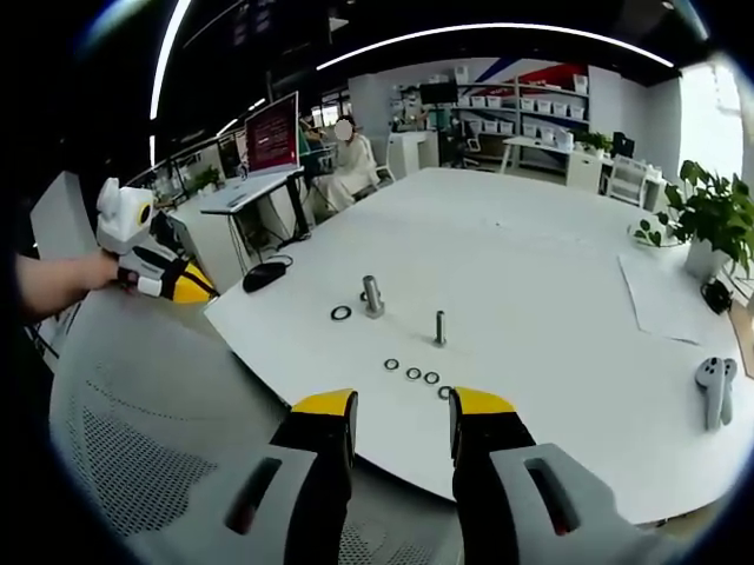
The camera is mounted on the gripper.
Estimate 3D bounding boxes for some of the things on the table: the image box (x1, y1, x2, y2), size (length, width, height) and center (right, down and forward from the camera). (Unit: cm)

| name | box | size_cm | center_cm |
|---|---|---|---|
| metal bolt | [363, 275, 384, 319] | [2.6, 1.4, 6.4] | [-0.8, 2.7, 37.7] |

